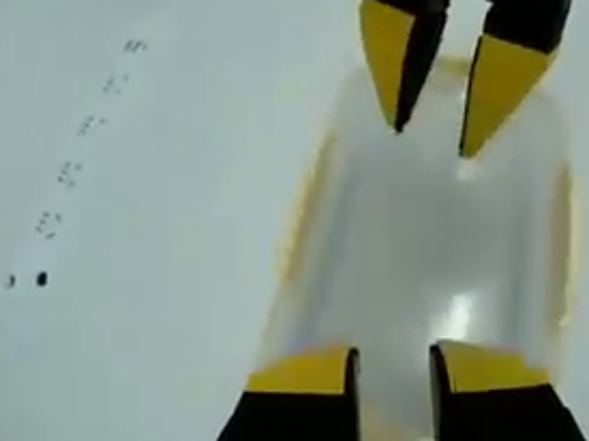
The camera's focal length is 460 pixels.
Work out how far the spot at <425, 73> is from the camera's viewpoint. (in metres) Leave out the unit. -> 0.145
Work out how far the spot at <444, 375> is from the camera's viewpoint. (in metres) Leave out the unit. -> 0.096
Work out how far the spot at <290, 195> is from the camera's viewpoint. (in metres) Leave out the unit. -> 0.269
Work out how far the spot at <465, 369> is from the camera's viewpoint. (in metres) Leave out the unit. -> 0.095
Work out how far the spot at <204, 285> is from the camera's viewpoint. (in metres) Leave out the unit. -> 0.259
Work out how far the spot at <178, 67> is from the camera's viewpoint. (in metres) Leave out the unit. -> 0.334
